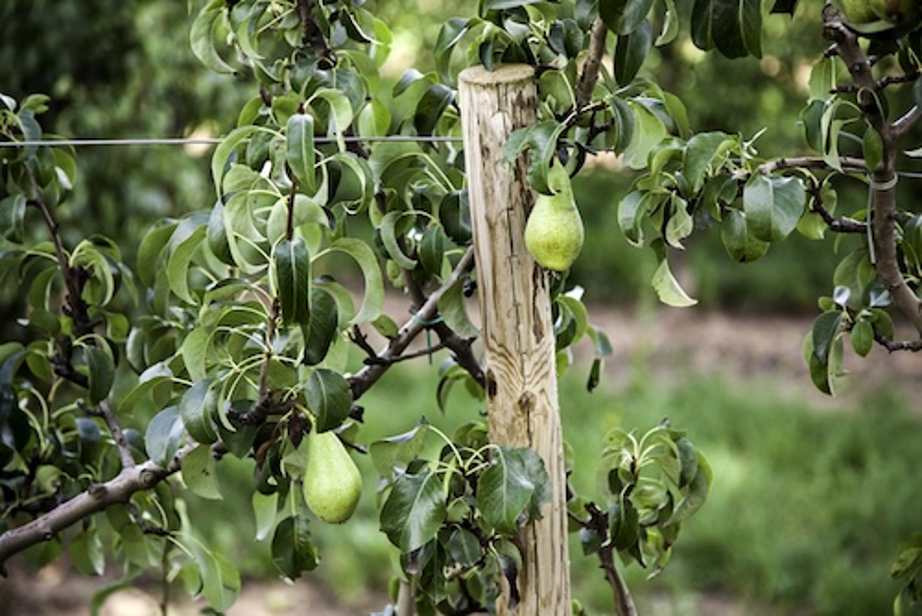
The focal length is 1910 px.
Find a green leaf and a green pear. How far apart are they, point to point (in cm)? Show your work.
Green leaf: at (183, 255), depth ≈ 177.5 cm
Green pear: at (555, 224), depth ≈ 167.8 cm
Offset across the image ≈ 34.2 cm
Depth offset = 177.5 - 167.8 = 9.7 cm
Distance = √(offset across the image² + depth offset²) = √(34.2² + 9.7²) = 35.5 cm
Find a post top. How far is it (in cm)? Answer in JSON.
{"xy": [496, 74], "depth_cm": 174.9}
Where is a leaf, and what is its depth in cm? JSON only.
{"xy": [292, 281], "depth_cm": 162.8}
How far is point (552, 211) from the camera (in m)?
1.683
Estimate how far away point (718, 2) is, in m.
1.647
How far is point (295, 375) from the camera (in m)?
1.751
